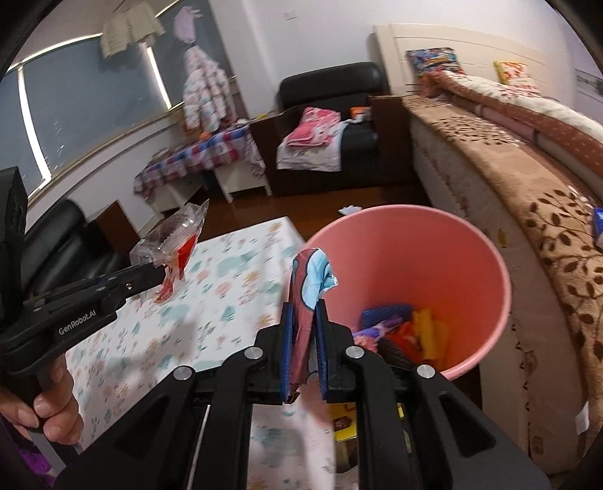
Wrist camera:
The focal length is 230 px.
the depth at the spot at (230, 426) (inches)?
Maybe 1.7 in.
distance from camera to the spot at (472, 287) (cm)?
Its depth is about 22.0 cm.
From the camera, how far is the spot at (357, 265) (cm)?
Depth: 32.0 cm.
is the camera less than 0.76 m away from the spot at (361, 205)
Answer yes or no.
No.
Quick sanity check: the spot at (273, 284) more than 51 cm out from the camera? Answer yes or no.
No.
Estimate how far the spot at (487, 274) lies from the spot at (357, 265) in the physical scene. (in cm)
Looks like 17.8 cm.
